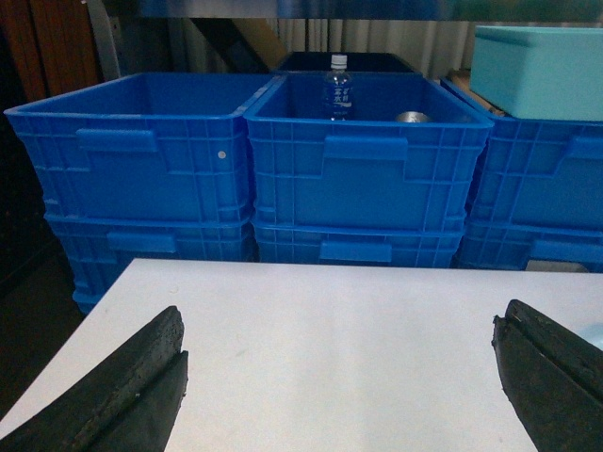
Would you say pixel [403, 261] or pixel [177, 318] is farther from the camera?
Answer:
Pixel [403, 261].
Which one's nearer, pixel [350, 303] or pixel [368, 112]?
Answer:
Pixel [350, 303].
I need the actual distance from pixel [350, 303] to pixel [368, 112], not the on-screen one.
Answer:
527 millimetres.
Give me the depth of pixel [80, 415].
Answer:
69 millimetres.
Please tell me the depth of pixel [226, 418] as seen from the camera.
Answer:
351 millimetres.
